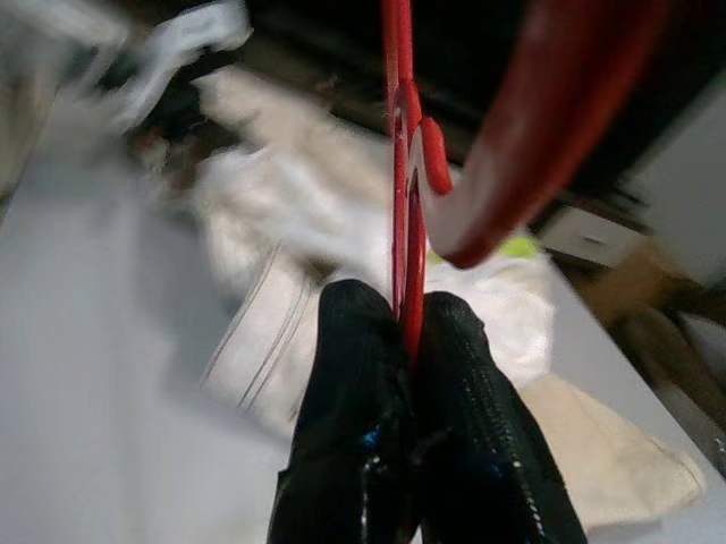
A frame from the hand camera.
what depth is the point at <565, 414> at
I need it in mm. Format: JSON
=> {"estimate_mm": 397}
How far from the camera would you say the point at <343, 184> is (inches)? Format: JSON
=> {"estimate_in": 18.4}
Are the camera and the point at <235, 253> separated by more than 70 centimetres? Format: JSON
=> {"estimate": false}
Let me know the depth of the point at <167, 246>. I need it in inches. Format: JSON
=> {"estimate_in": 12.6}
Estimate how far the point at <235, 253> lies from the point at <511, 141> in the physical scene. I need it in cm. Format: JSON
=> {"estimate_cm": 23.3}
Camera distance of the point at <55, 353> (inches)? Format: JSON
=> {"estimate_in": 9.2}
